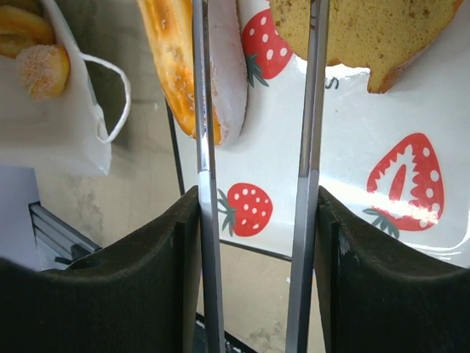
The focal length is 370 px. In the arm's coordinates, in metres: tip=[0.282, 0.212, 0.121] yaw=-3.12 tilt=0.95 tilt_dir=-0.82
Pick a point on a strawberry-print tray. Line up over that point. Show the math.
Strawberry-print tray: at (421, 152)
Going straight down, the gripper lands at: (376, 148)
Error right in the image ≈ 0.027 m
Error up in the image ≈ 0.001 m
Image right, in the arm's axes = (cos(yaw), sin(yaw)) = (cos(-3.12), sin(-3.12)) = (-1.000, -0.022)
Image up, in the arm's axes = (-sin(yaw), cos(yaw)) = (0.022, -1.000)
Move = error right * image right + error up * image up = 0.027 * (-1.000, -0.022) + 0.001 * (0.022, -1.000) = (-0.027, -0.002) m
Goal = tip + move = (0.282, 0.212) + (-0.027, -0.002) = (0.255, 0.210) m
Length of the move = sqrt((-0.027)^2 + (-0.002)^2) = 0.027 m
Lined up already (within 0.02 m)? 0.027 >= 0.02, so no
